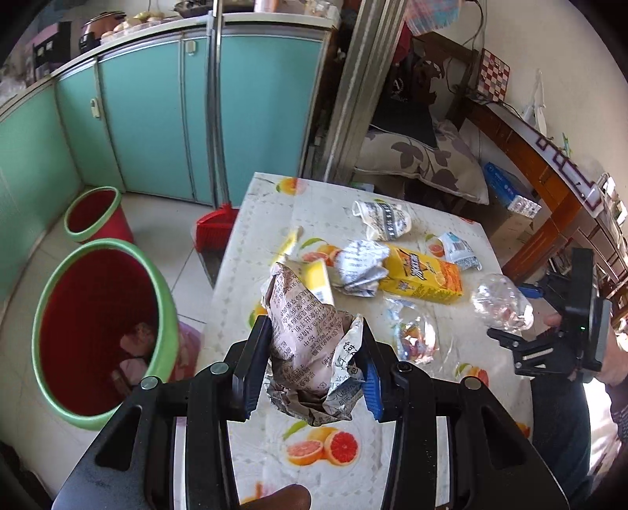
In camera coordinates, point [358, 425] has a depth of 21 cm.
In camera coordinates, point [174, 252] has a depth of 80 cm.
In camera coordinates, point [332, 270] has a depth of 31 cm.
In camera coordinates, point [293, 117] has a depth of 61 cm.
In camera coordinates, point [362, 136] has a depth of 41 cm.
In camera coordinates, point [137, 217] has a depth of 86 cm.
